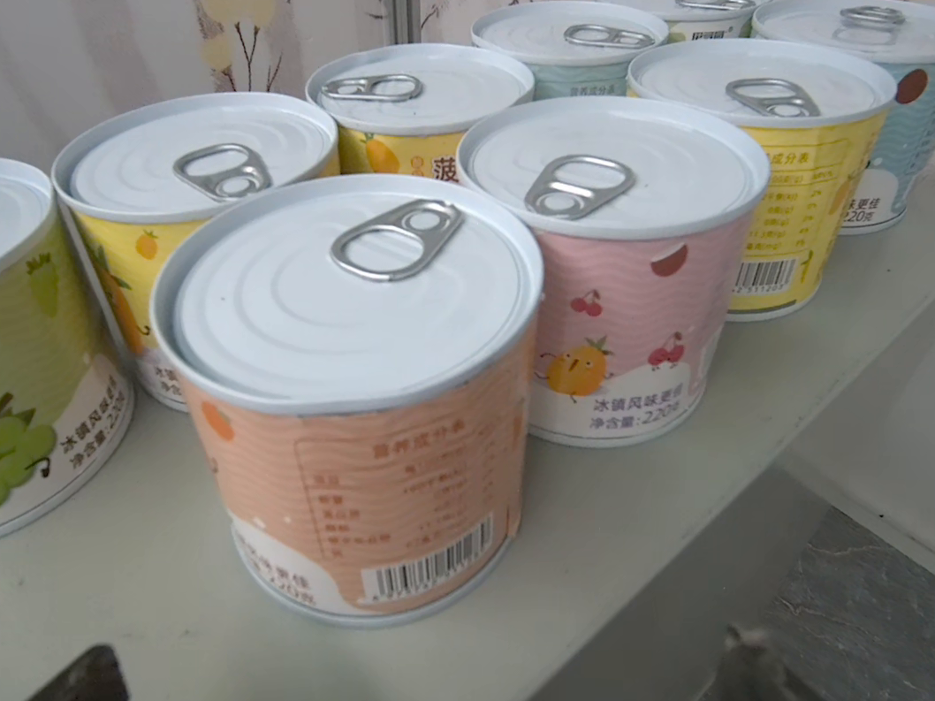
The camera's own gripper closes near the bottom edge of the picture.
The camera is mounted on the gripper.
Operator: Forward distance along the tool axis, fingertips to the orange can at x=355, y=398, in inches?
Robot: 0.7 in
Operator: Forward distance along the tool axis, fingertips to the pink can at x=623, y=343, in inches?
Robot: 2.5 in
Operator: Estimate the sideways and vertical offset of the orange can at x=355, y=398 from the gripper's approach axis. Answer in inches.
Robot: left 0.3 in; up 1.5 in
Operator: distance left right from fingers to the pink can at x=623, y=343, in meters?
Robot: right 0.049 m
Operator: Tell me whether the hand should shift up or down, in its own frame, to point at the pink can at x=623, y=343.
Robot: up
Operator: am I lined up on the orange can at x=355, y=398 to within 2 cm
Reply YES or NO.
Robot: NO
